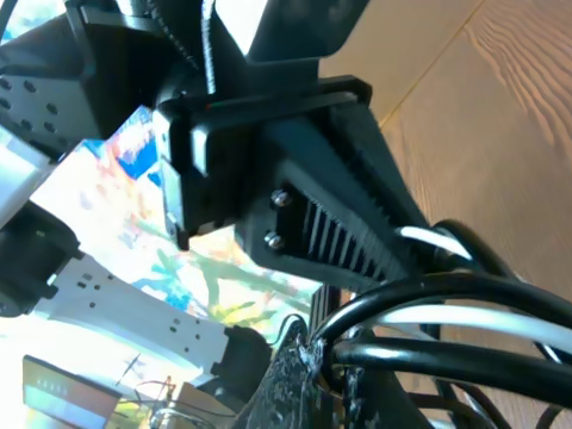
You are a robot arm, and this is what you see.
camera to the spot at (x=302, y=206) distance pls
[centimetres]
14.2 centimetres, roughly.
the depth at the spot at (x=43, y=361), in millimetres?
Around 1428 millimetres.
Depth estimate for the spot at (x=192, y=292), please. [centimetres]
Its depth is about 138.7 centimetres.
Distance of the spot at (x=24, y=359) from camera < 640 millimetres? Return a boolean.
False
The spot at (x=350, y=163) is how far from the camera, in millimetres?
Looks like 142 millimetres.
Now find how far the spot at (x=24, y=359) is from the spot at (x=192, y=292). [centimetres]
roughly 61.7 centimetres
